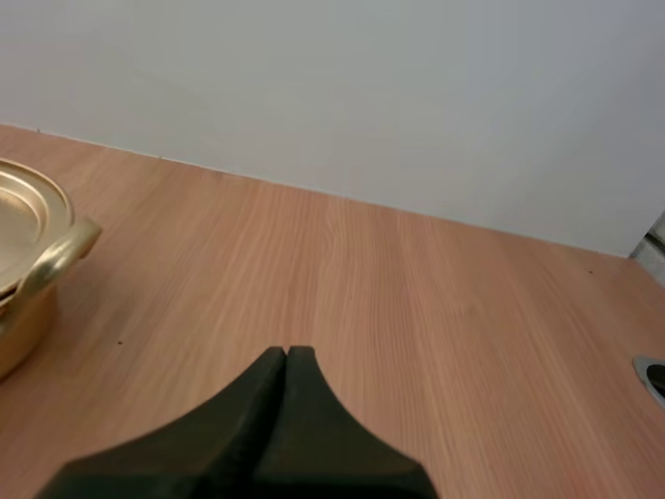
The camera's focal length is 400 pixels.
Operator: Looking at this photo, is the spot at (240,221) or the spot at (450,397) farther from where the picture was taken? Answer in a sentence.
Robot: That would be the spot at (240,221).
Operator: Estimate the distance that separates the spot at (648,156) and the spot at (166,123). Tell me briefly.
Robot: Looks like 54.0 cm.
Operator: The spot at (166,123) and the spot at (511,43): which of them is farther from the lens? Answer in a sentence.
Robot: The spot at (166,123) is more distant.
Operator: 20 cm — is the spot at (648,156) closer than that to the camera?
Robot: no
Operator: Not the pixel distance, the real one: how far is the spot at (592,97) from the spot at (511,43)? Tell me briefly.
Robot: Around 10.8 cm, point to point.
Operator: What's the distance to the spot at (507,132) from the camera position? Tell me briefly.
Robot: Close to 43.7 cm.
